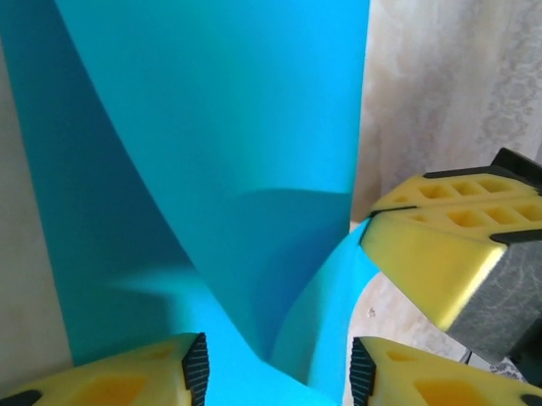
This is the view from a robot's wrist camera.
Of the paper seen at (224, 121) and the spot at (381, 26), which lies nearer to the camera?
The paper seen at (224, 121).

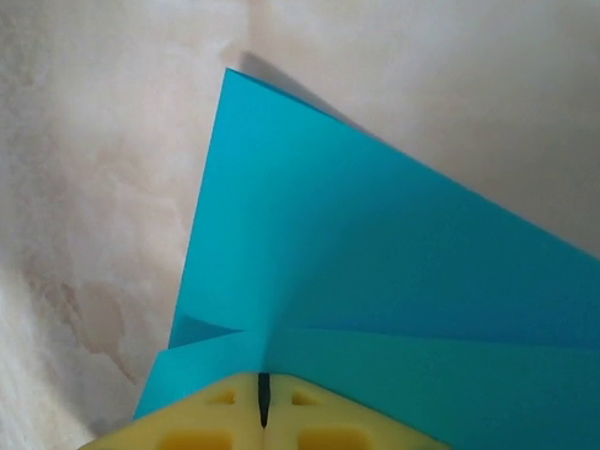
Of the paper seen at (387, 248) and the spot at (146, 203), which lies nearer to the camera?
The paper seen at (387, 248).

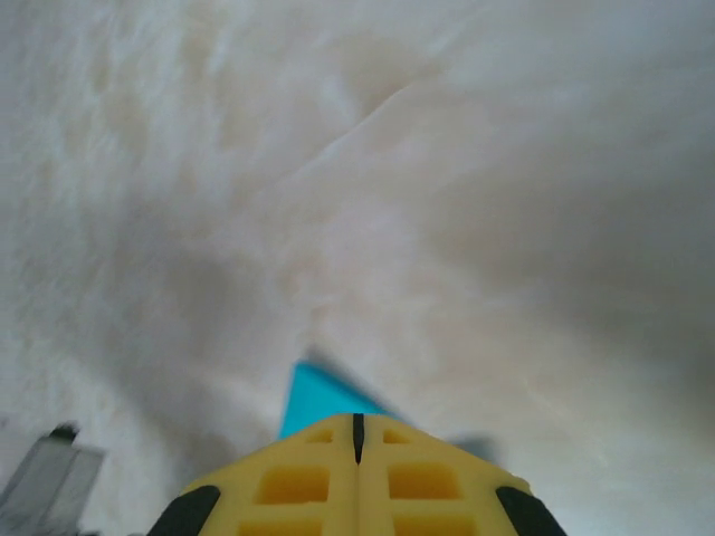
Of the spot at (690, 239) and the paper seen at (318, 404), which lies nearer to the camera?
The spot at (690, 239).

